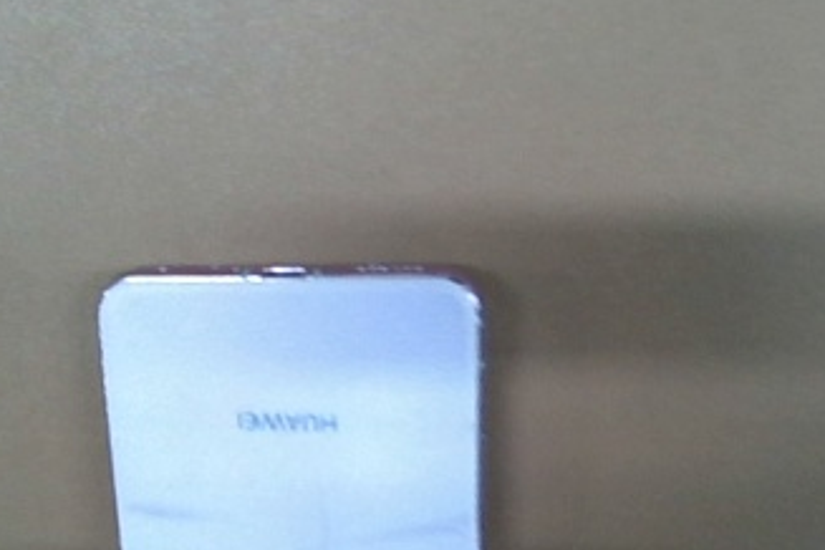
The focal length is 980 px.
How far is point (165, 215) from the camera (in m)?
0.20
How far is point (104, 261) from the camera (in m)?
0.20
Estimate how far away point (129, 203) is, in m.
0.20
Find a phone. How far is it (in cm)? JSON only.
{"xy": [293, 407], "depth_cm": 18.6}
